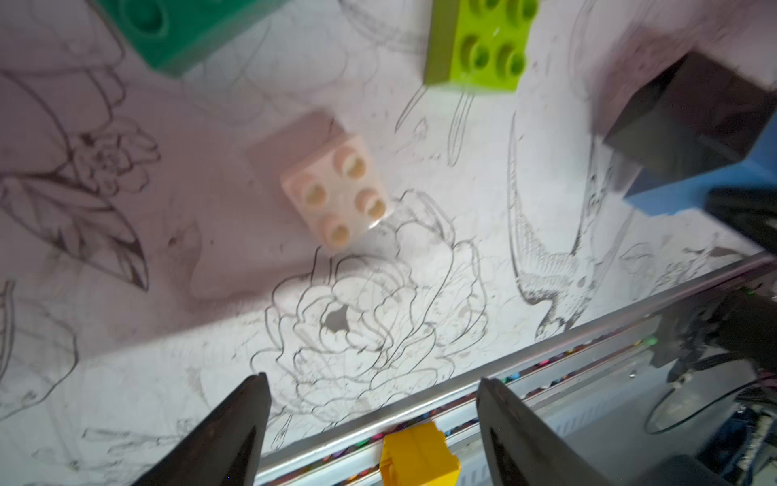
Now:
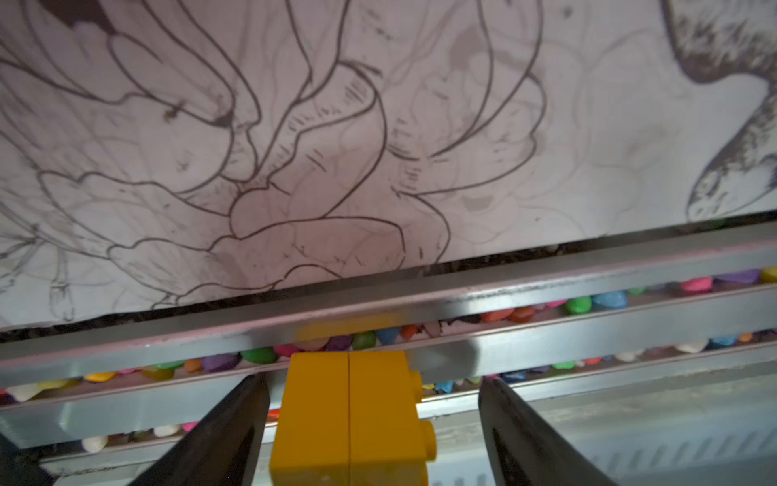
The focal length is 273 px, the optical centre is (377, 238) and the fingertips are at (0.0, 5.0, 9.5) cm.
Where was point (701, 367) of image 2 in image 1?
[550, 394]
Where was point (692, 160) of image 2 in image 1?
[534, 325]
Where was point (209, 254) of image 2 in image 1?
[357, 399]
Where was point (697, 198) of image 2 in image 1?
[537, 335]
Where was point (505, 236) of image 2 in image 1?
[474, 363]
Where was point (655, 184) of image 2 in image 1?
[524, 334]
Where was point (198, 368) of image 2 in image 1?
[331, 457]
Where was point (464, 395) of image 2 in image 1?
[462, 432]
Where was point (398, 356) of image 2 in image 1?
[431, 423]
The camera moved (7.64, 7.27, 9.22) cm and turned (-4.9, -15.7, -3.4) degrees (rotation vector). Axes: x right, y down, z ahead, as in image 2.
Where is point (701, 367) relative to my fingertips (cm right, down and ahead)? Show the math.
In image 1: (550, 394)
Lens distortion: small, but non-square pixels can throw off triangulation
Depth by eye ~ 11.3 cm
Right of the camera ~ 13.5 cm
Down from the camera ~ 5.0 cm
Offset = (right, down, depth) - fingertips = (13.5, 5.0, 11.3) - (0.0, 5.0, 9.5) = (13.5, 0.0, 1.8) cm
Between the fingers? no
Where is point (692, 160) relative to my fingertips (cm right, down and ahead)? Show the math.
In image 1: (534, 325)
Lens distortion: small, but non-square pixels can throw off triangulation
Depth by eye ~ 7.6 cm
Right of the camera = (x - centre x) * depth / focal length = (692 - 377) * 7.6 / 273 = 8.8 cm
Down from the camera = (y - centre y) * depth / focal length = (160 - 238) * 7.6 / 273 = -2.2 cm
Offset = (right, down, depth) - fingertips = (8.8, -2.2, 7.6) - (0.0, 5.0, 9.5) = (8.8, -7.2, -1.9) cm
Between the fingers? no
